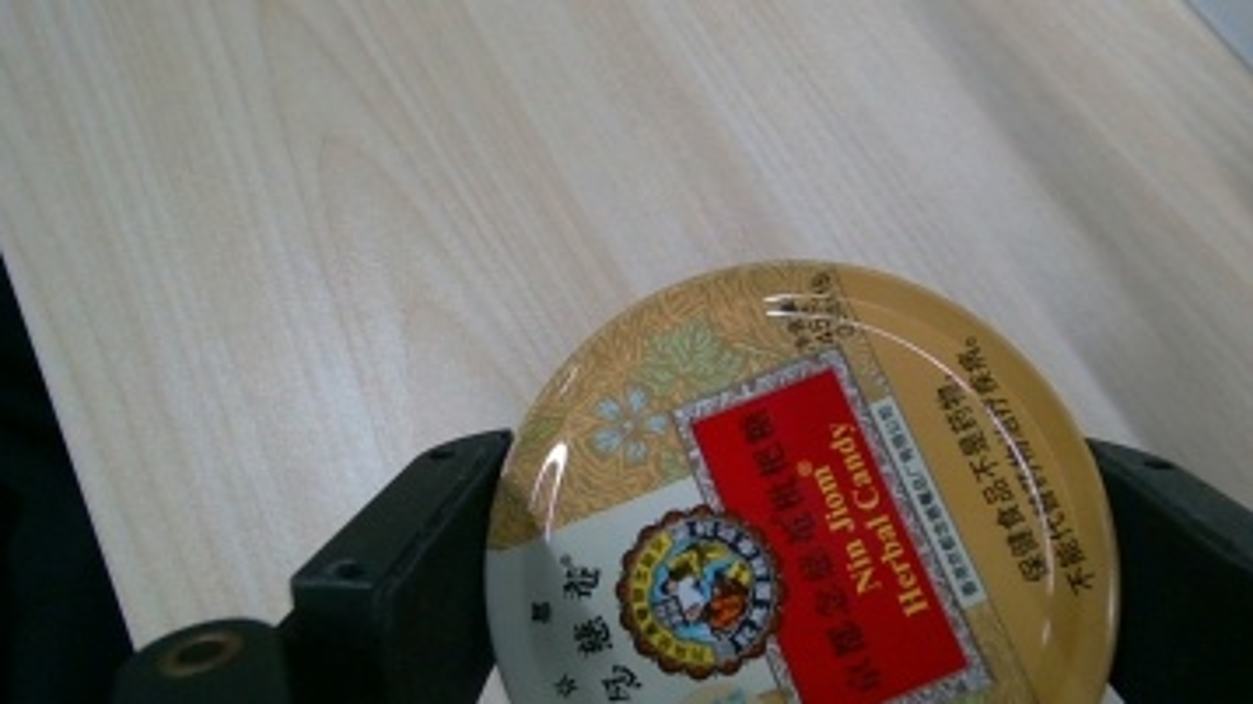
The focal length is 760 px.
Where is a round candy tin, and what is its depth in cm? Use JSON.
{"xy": [806, 562], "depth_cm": 7.1}
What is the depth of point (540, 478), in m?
0.07
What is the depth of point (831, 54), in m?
0.15
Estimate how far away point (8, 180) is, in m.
0.16
